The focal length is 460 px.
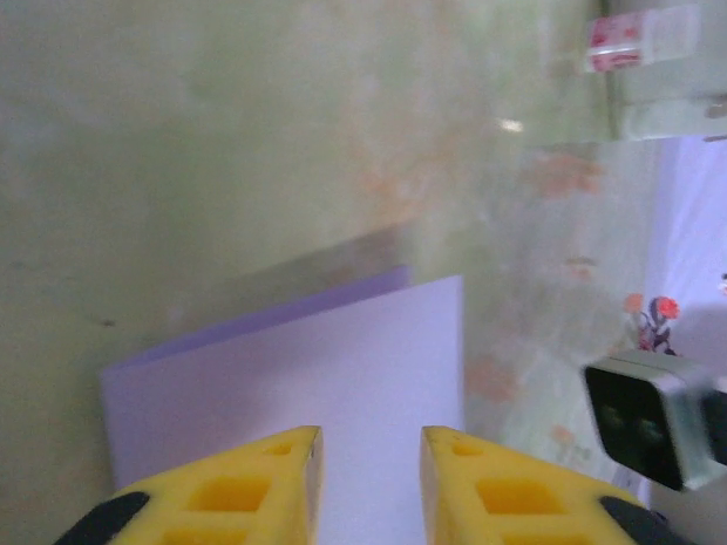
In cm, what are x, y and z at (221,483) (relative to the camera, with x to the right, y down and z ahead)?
(-2.2, 3.3, 7.1)

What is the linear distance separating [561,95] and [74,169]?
0.809 ft

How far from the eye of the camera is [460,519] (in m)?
0.060

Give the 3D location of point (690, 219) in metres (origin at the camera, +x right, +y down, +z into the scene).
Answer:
(0.405, -0.065, 0.563)

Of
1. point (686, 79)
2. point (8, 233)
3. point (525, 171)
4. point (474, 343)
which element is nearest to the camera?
point (8, 233)

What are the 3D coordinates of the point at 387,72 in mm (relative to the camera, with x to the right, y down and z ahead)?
(7, -58, 134)

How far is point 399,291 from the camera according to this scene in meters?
0.151

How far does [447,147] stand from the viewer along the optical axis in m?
0.165

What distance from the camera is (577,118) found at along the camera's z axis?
276 mm

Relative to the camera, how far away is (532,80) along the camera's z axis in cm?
21.7

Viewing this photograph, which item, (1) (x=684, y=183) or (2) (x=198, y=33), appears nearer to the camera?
(2) (x=198, y=33)

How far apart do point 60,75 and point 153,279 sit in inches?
1.44

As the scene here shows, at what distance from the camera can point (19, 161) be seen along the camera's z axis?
70 millimetres

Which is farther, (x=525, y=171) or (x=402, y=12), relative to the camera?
(x=525, y=171)

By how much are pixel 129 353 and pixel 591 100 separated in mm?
310

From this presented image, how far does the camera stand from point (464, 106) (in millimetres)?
171

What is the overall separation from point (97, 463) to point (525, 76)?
21.7 centimetres

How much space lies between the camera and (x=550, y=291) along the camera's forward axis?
275 millimetres

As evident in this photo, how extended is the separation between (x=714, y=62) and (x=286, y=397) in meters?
0.327

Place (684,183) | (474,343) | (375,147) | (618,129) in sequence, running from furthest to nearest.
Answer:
(684,183) > (618,129) > (474,343) > (375,147)

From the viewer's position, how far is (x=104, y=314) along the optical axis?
82 millimetres

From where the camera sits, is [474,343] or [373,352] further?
[474,343]

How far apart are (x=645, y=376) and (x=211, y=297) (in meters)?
0.151
